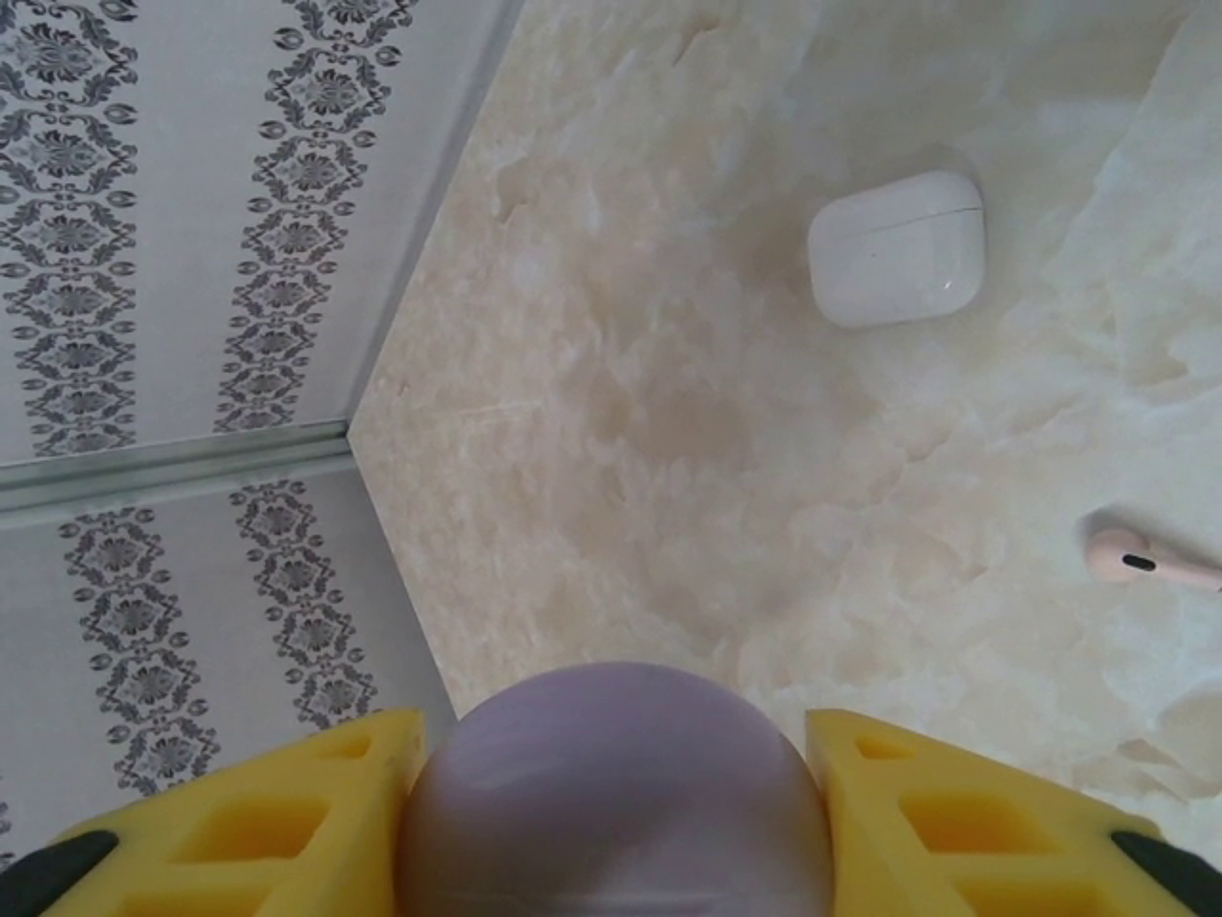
Prompt: From this photo, how wide is the white case located at 896,251 in centimeters?
Response: ~5.7 centimetres

Prompt: From the camera, how far is the pink earbud located at 1150,558 in centimeters?
Response: ~20.7 centimetres

Prompt: i need the depth for the white case located at 896,251
In centimeters, please.
Response: ~24.0 centimetres

